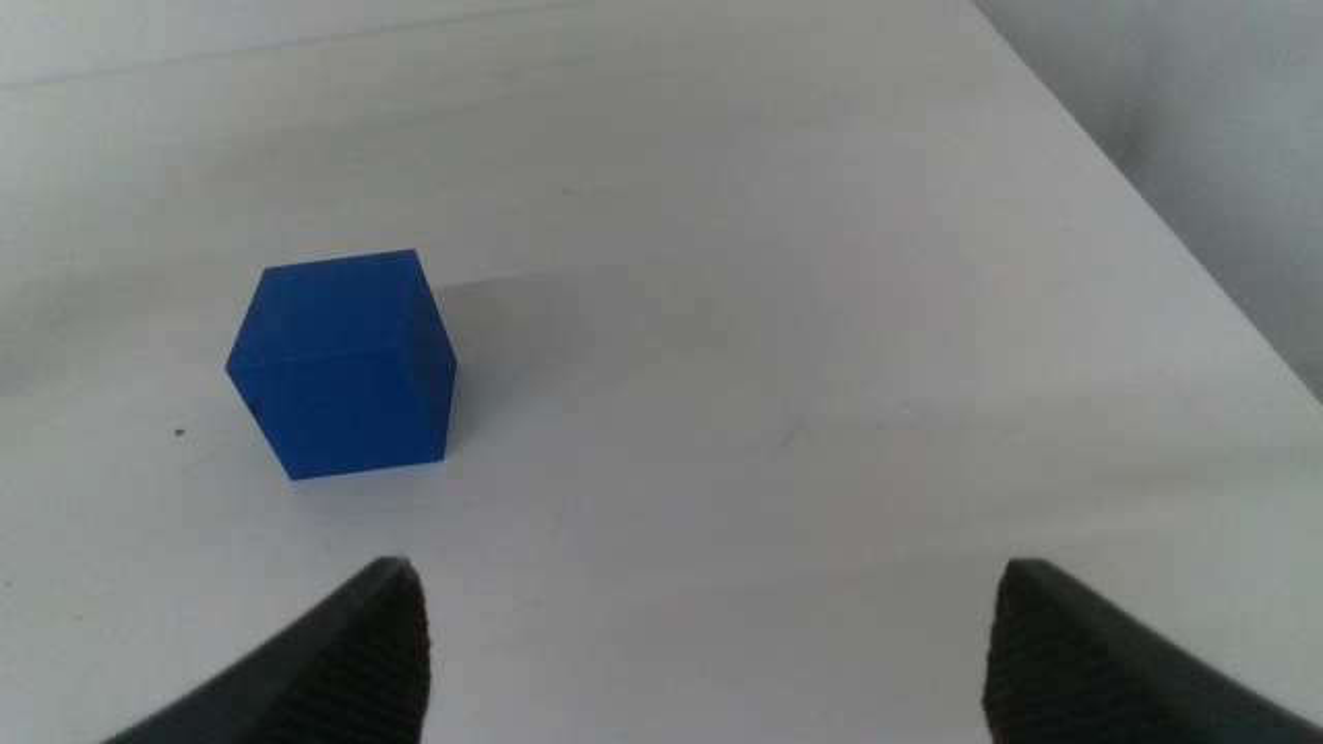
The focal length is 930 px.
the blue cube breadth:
73 millimetres
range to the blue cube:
275 millimetres
